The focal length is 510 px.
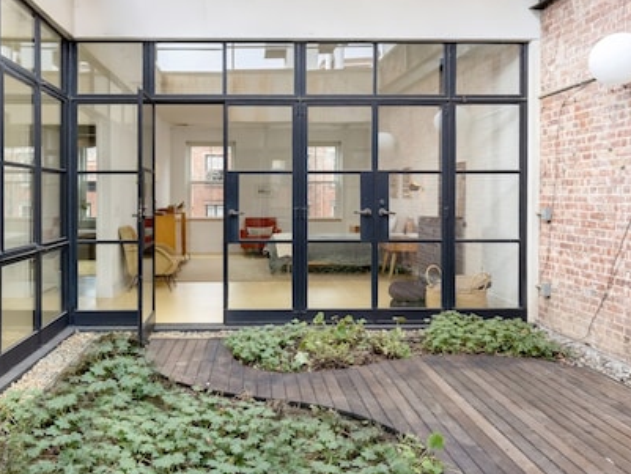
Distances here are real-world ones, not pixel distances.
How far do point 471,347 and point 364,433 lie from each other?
1955 millimetres

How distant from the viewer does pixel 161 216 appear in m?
8.54

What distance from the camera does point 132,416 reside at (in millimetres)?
2923

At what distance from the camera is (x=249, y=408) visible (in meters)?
3.17

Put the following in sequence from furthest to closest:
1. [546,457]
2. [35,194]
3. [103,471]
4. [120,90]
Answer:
[120,90] > [35,194] > [546,457] > [103,471]

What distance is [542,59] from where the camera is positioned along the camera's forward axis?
202 inches

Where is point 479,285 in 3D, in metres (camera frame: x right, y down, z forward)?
(1.62, 0.48, 5.35)

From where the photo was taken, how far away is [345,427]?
10.0 feet

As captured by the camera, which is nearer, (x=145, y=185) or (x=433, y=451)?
(x=433, y=451)

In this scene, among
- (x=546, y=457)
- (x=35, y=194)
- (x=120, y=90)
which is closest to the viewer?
(x=546, y=457)

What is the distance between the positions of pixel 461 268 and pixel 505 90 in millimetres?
1843

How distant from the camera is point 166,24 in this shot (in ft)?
15.4

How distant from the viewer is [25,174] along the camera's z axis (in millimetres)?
3843

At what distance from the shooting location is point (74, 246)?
15.6ft

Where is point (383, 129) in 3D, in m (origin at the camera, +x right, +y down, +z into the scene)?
(0.66, -1.08, 5.11)

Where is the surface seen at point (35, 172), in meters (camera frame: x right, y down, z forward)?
(-2.35, -0.54, 3.99)

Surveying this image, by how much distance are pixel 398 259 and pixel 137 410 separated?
9.87ft

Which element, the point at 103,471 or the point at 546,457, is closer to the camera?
the point at 103,471

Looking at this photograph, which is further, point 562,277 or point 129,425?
point 562,277

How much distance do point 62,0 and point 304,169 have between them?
2.74 metres

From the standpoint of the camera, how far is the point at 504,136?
5.29 m

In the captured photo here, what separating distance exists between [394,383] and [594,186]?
2.44m

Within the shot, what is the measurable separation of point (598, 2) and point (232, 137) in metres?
3.36
